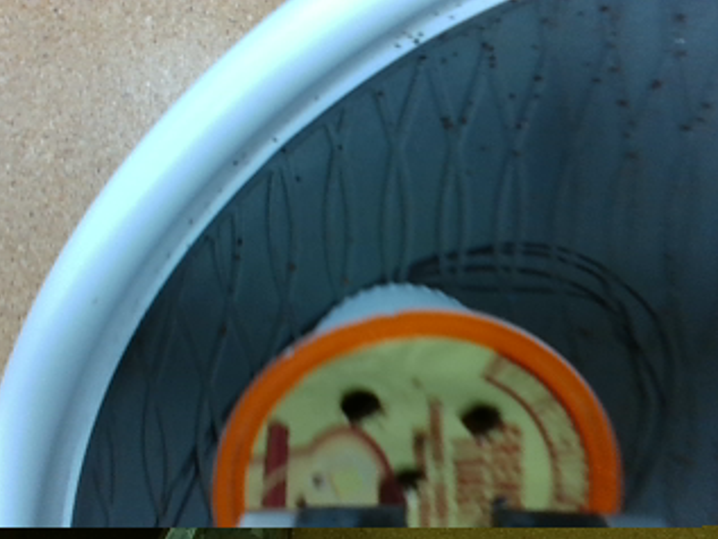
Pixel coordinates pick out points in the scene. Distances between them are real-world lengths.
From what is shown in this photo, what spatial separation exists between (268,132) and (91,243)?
34mm

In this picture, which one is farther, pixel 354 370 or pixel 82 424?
pixel 82 424

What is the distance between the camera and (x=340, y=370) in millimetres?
84

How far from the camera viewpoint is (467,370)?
0.275 ft

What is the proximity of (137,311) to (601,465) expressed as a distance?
8.1cm

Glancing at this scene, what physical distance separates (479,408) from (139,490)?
79mm

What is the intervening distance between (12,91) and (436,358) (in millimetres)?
273

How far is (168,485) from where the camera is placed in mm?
135

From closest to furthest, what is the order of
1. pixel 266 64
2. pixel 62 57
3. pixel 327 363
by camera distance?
pixel 327 363
pixel 266 64
pixel 62 57

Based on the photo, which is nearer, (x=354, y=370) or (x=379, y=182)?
(x=354, y=370)

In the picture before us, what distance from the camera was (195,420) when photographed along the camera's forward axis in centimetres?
13.2

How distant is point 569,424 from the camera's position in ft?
0.279

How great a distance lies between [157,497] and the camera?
135 millimetres

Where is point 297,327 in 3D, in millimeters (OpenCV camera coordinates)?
(-11, 11, 127)

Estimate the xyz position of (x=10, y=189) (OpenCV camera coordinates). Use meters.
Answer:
(-0.149, -0.034, 0.301)

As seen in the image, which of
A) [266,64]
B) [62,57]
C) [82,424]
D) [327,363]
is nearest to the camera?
[327,363]

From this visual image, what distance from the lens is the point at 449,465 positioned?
8.9 cm

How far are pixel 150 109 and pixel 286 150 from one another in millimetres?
196

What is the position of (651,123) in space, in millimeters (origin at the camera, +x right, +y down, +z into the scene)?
(49, -25, 116)

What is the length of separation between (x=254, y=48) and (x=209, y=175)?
22mm

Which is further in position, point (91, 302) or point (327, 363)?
point (91, 302)

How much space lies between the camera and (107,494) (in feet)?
0.444

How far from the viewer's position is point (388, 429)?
0.088m
